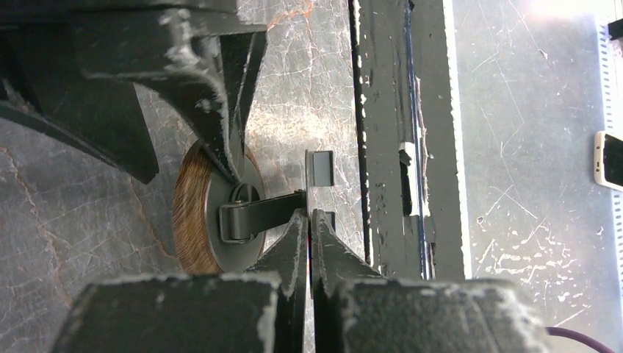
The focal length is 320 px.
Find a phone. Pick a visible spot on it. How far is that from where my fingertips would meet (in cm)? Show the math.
Where the fingertips would meet: at (312, 217), depth ≈ 14.9 cm
Phone: at (608, 143), depth ≈ 46.2 cm
Ahead = object depth − fingertip depth = 46.2 − 14.9 = 31.3 cm
Right of the fingertips ≈ 43.1 cm
Down from the fingertips ≈ -6.8 cm
Straight-line distance = √(ahead² + right² + down²) = √(31.3² + 43.1² + (-6.8)²) = 53.7 cm
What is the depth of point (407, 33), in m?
0.307
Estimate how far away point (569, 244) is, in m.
0.421
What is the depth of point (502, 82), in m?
0.373
